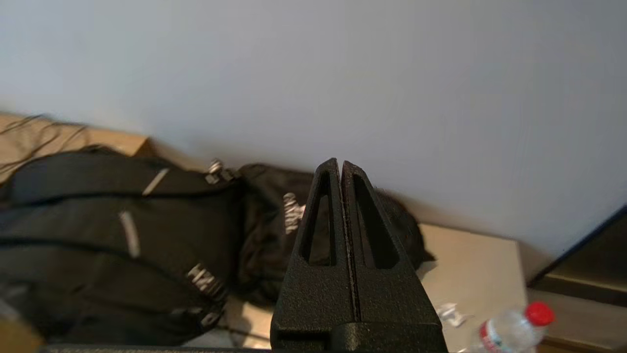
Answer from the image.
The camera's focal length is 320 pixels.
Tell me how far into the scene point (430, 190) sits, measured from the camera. 68.0 cm
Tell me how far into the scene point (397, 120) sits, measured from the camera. 56.2 cm
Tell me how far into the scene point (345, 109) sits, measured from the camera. 56.7 cm
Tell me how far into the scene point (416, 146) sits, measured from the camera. 59.6 cm
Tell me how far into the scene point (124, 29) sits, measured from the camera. 54.9 cm
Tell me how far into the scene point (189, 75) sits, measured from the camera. 59.2 cm
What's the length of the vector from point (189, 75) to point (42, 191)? 31.5 cm
